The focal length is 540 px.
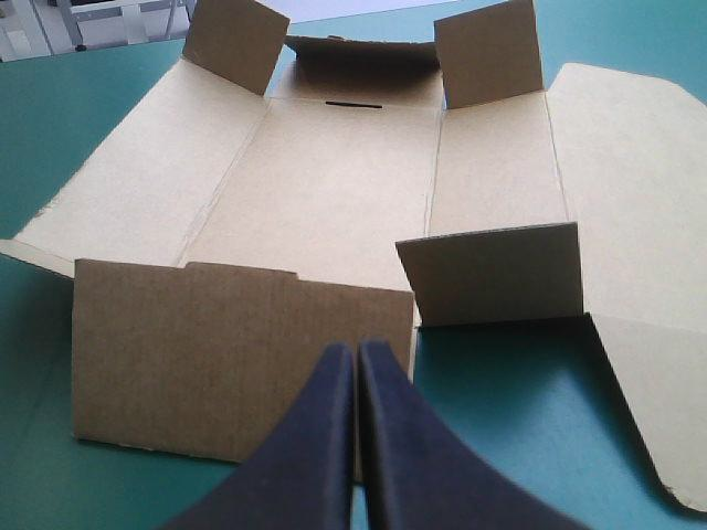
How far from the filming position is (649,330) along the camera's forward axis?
0.34 metres

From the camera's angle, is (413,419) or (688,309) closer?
(413,419)

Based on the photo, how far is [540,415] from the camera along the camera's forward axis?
305 millimetres

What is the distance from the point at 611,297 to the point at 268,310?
230mm

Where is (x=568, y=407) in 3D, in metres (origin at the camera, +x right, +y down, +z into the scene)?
(0.123, 0.095, 0.308)

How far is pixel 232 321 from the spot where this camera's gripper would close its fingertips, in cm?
15.9

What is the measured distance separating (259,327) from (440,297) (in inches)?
4.34

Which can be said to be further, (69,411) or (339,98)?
(339,98)

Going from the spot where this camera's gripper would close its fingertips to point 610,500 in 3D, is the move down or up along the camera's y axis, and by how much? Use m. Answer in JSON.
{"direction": "down", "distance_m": 0.098}

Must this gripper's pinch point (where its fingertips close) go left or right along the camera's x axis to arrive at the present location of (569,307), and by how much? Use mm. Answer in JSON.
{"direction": "right", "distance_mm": 125}

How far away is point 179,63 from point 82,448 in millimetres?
325

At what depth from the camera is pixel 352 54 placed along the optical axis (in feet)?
1.75

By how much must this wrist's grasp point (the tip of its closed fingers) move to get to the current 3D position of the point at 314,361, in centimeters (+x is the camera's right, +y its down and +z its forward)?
(-1.9, 2.8, 14.4)

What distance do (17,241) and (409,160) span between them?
291 mm

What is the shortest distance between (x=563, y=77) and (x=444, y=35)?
0.19m

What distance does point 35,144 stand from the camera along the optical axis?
52.3 centimetres

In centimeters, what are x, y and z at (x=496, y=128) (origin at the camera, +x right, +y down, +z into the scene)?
(12.2, -9.0, 45.3)

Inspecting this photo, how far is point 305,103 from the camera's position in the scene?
53.2 cm

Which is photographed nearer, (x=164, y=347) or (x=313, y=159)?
(x=164, y=347)

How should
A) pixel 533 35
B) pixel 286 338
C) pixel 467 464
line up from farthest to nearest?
pixel 533 35, pixel 286 338, pixel 467 464

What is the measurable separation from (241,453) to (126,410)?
0.209 ft

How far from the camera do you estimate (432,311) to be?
32.8 centimetres

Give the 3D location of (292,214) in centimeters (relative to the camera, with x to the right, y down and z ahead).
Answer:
(-4.4, -1.8, 41.9)

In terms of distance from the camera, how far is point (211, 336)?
10.62 inches

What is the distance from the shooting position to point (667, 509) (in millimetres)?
266

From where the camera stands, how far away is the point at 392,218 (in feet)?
1.36

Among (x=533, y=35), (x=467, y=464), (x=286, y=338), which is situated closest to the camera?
(x=467, y=464)
